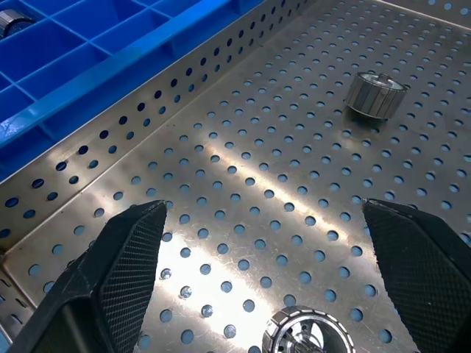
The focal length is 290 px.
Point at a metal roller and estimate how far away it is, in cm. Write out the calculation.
Pixel: (375, 95)
Edges: (352, 83), (398, 106)
Size in the image = sqrt((398 - 352)**2 + (106 - 83)**2) = 51 px
True size ~ 3.8 cm
Distance = focal length * true size / size in the image = 290 * 3.8 / 51 = 21.6 cm
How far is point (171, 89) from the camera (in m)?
0.220
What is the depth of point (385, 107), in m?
0.217
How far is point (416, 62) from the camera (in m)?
0.275
